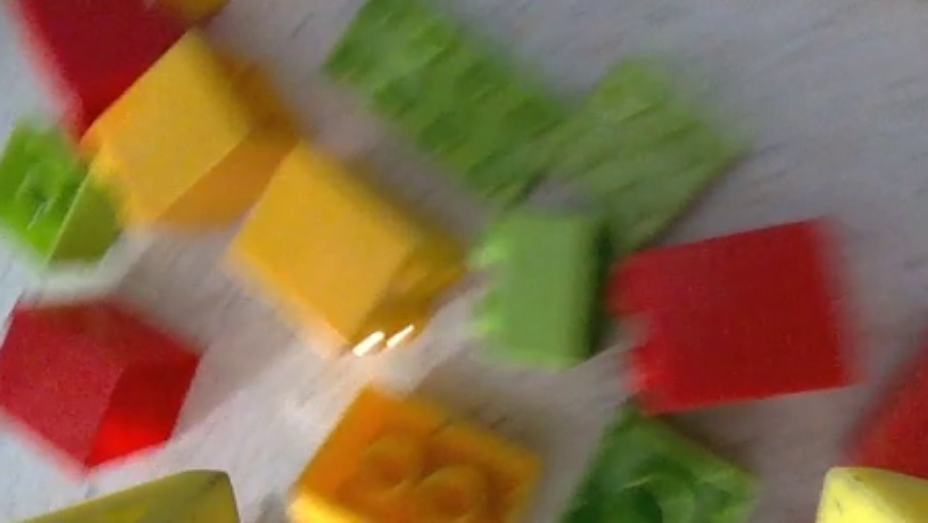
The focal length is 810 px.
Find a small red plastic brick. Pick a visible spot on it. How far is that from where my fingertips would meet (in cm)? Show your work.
Where the fingertips would meet: pixel (525, 509), depth ≈ 9.3 cm
Small red plastic brick: pixel (87, 375), depth ≈ 20.5 cm
Forward = object depth - fingertip depth = 20.5 - 9.3 = 11.2 cm
Right of the fingertips ≈ -11.0 cm
Down from the fingertips ≈ 0.8 cm
Distance = √(forward² + right² + down²) = √(11.2² + (-11.0)² + 0.8²) = 15.7 cm
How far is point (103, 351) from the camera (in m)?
0.21
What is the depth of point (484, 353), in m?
0.20
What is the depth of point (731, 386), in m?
0.15
